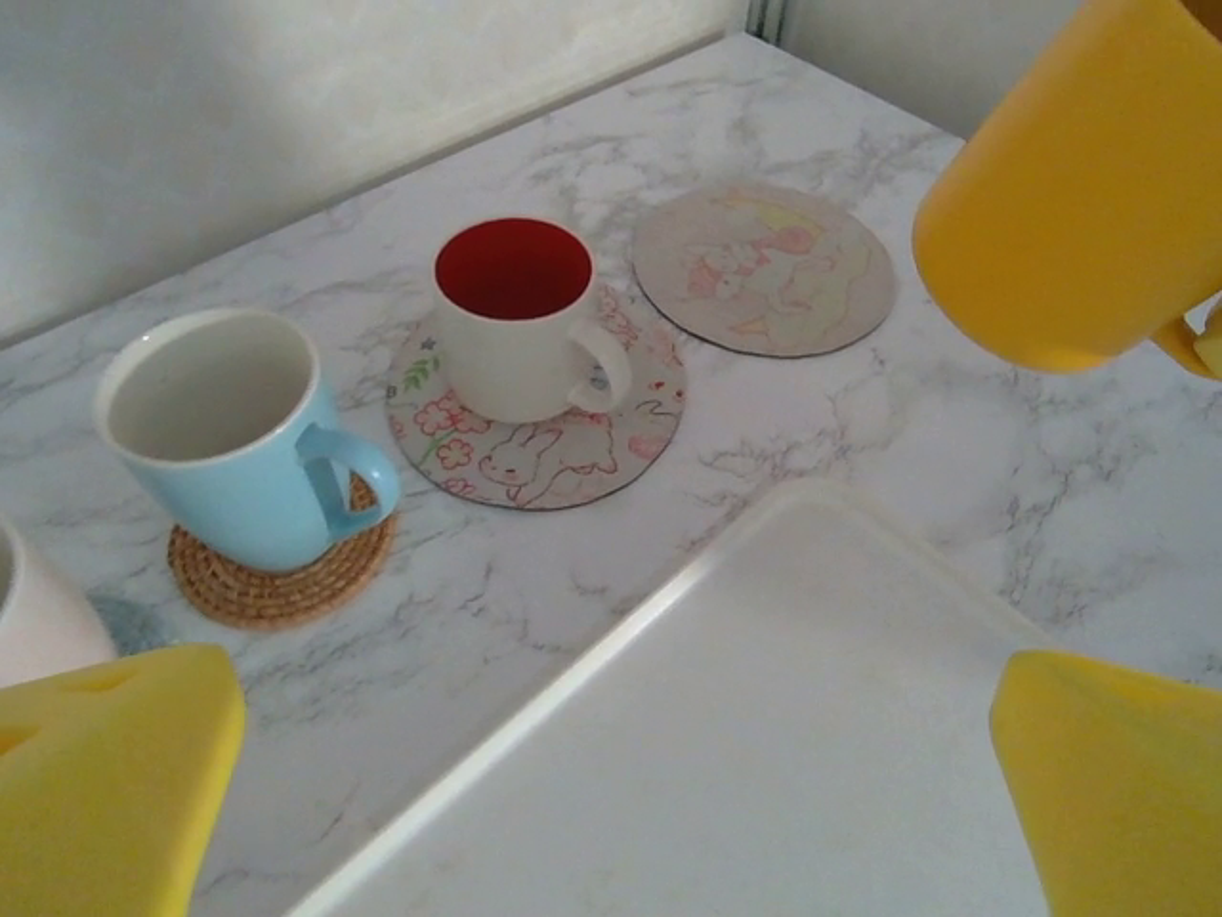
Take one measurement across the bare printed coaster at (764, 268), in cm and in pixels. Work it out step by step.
Real span ≈ 18.0 cm
Opposite edges: (633, 244), (895, 296)
Apparent span = √((895 - 633)² + (296 - 244)²) = 267 px
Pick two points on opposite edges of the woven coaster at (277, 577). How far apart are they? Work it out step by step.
Real span ≈ 9.4 cm
Opposite edges: (177, 580), (377, 569)
Apparent span = √((377 - 177)² + (580 - 569)²) = 200 px
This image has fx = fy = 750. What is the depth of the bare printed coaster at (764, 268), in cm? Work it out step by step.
Distance = focal length · real span / apparent span = 750 · 18.0 / 267 = 50.6 cm
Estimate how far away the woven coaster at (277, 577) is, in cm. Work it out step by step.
Distance = focal length · real span / apparent span = 750 · 9.4 / 200 = 35.2 cm
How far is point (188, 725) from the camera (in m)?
0.086
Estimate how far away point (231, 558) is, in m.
0.358
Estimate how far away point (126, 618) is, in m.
0.337
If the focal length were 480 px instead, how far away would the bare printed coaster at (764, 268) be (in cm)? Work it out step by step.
Distance = focal length · real span / apparent span = 480 · 18.0 / 267 = 32.4 cm
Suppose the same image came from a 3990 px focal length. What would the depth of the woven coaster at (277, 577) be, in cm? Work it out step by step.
Distance = focal length · real span / apparent span = 3990 · 9.4 / 200 = 187.5 cm
